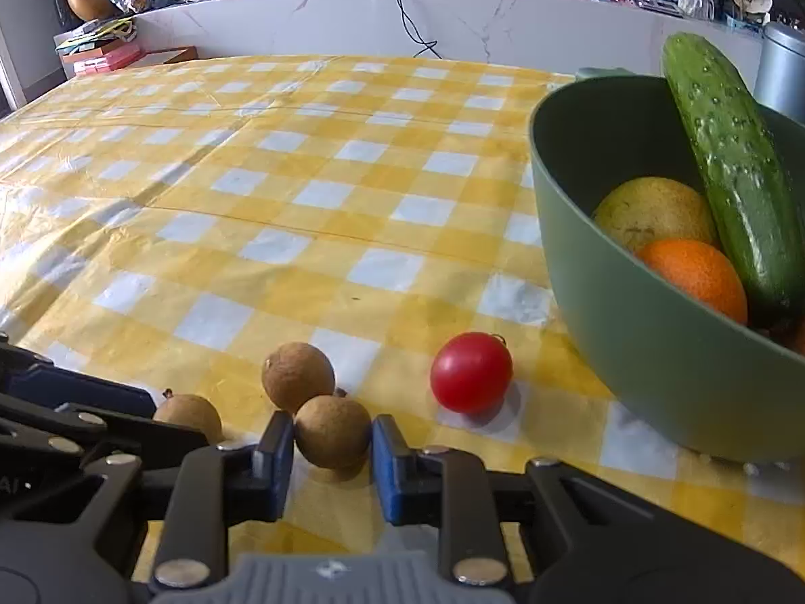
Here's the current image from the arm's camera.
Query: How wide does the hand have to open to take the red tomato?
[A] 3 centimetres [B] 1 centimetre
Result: A
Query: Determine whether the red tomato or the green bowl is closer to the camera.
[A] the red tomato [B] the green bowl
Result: B
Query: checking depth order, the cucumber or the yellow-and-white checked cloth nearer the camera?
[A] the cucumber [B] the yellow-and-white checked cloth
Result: A
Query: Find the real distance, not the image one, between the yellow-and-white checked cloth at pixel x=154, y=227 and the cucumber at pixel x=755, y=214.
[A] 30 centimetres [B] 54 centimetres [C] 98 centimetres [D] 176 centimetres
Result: A
